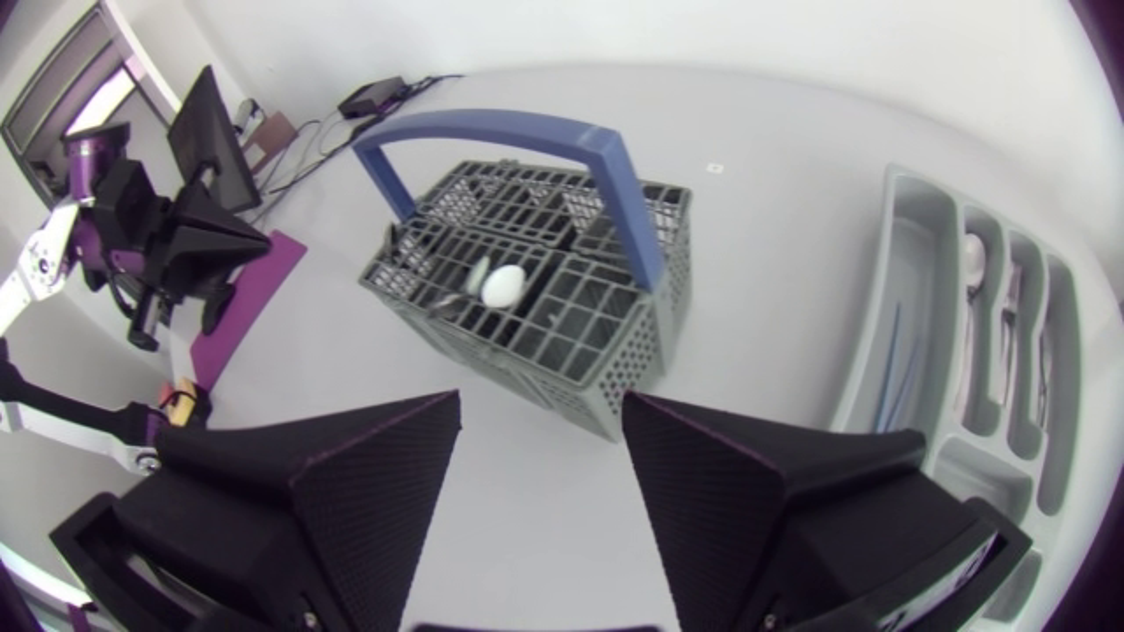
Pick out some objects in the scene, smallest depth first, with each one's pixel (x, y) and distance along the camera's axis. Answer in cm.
1. white spoon: [503, 287], 21.8 cm
2. gray dishwasher cutlery basket: [605, 253], 22.4 cm
3. purple mat: [260, 280], 63.3 cm
4. black power adapter: [373, 99], 89.3 cm

